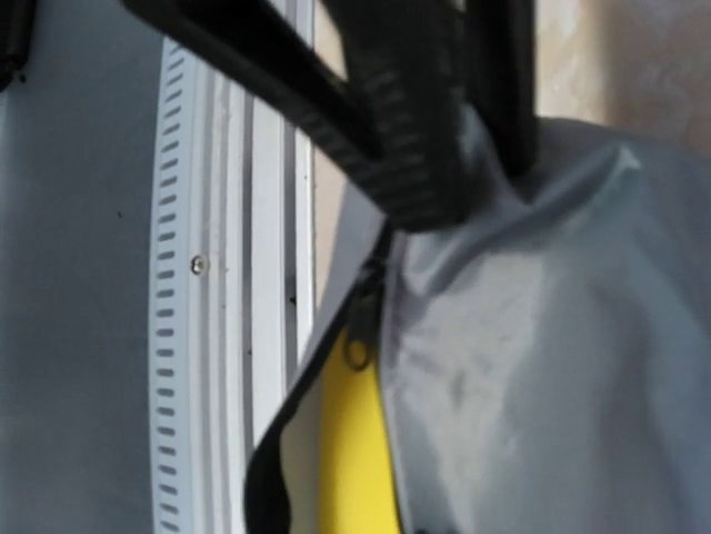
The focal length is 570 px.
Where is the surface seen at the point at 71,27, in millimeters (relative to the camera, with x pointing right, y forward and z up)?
(-255, 464, 220)

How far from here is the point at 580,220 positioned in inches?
3.76

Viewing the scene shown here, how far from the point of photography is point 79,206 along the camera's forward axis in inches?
15.73

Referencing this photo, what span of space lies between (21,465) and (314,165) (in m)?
0.402

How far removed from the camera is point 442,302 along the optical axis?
0.100 meters

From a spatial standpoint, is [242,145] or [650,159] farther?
[242,145]

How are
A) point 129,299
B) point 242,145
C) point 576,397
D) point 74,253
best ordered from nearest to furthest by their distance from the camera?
point 576,397, point 242,145, point 129,299, point 74,253

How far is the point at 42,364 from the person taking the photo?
1.385ft

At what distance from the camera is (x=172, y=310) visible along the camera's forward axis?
306mm

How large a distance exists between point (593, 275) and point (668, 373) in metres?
0.022

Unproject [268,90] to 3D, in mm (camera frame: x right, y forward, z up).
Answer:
(-16, 106, 34)

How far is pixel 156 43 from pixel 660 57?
1.023 ft

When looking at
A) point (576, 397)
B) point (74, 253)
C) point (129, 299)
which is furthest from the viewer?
point (74, 253)

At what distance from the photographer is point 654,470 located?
86mm

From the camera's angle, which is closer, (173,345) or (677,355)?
(677,355)

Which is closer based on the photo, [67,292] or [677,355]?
[677,355]

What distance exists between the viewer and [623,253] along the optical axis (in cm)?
9.2

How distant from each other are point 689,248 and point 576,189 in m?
0.025

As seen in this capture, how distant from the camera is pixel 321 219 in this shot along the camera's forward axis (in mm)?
246

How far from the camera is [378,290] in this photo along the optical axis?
0.109 metres

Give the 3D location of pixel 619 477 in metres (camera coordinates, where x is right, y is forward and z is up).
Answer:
(0.044, 0.084, -0.034)

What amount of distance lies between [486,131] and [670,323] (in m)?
0.048

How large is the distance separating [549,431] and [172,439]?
257mm
